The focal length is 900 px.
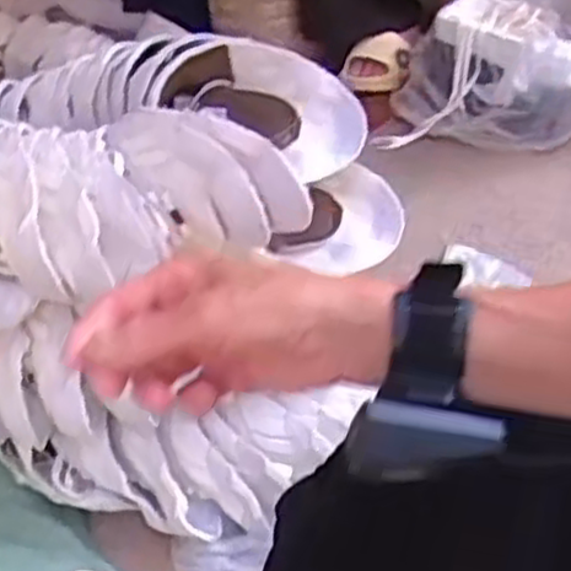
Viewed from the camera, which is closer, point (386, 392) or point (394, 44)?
point (386, 392)

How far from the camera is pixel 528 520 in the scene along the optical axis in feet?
1.79

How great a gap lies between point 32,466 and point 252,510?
212mm

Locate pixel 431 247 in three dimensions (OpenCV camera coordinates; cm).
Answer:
(20.7, -5.4, 127.2)

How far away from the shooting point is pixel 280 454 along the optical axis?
0.86 metres

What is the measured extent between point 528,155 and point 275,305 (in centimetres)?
108.9

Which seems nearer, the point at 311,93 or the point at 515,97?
the point at 311,93

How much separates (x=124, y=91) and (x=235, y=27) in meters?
0.76

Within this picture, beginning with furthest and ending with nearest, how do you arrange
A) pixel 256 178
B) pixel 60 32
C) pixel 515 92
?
pixel 60 32 > pixel 515 92 > pixel 256 178

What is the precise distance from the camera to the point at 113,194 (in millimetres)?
754

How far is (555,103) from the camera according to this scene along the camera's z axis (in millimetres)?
1373

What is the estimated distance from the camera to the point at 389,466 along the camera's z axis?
411 mm

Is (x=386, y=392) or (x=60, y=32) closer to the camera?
(x=386, y=392)

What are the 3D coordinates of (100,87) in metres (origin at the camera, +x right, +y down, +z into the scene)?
(-0.177, -0.190, 0.900)

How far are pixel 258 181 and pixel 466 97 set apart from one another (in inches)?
31.02

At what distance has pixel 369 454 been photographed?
1.343 ft

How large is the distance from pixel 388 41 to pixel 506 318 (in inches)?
48.56

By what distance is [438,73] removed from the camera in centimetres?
145.4

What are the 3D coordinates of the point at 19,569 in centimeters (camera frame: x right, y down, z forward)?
(-24.5, 26.2, 85.2)

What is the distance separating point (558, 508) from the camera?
54.0 centimetres

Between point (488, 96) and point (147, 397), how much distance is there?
108.4 centimetres

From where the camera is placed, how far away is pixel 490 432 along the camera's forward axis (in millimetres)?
414

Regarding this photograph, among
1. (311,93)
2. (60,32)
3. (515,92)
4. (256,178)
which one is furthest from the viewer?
(60,32)
